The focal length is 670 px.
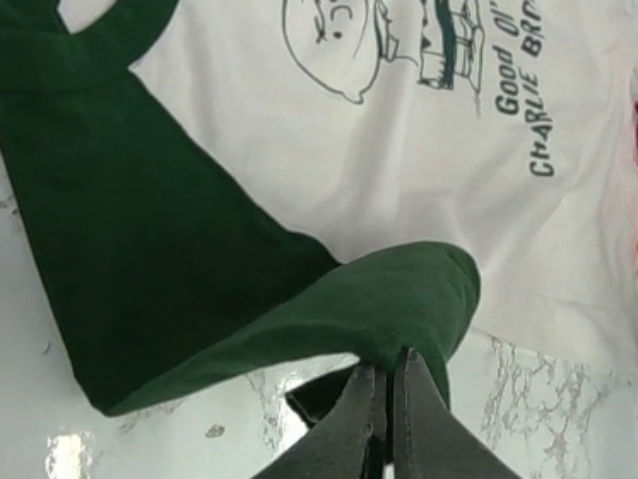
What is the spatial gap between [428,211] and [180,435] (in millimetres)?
233

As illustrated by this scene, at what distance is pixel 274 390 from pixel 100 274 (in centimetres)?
11.4

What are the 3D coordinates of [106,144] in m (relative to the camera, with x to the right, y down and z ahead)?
(-0.100, -0.044, 0.334)

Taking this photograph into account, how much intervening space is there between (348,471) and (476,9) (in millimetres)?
530

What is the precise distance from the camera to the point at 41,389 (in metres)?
0.302

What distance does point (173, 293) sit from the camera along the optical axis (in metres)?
0.341

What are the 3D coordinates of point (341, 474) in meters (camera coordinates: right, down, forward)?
(0.003, 0.029, 0.081)

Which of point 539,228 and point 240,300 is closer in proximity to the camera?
point 240,300

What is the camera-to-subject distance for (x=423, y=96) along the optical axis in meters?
0.495

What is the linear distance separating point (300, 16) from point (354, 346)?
1.078 ft

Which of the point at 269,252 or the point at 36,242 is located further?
the point at 269,252

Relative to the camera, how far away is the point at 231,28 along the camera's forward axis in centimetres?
39.5

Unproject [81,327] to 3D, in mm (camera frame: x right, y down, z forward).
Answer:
(-106, 40, 312)

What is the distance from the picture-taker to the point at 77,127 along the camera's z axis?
32.6 centimetres

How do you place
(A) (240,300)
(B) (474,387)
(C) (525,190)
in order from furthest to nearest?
(C) (525,190) > (B) (474,387) > (A) (240,300)

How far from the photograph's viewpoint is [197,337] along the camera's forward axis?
344 mm

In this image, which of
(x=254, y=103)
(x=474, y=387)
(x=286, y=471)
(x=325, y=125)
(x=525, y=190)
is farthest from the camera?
(x=525, y=190)

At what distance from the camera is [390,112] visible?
1.516 feet

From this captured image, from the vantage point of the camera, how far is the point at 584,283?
1.938ft

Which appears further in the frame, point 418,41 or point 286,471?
point 418,41

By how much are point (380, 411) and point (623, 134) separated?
67.4cm

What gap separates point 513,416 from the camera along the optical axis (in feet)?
1.639

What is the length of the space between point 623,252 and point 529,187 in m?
0.163
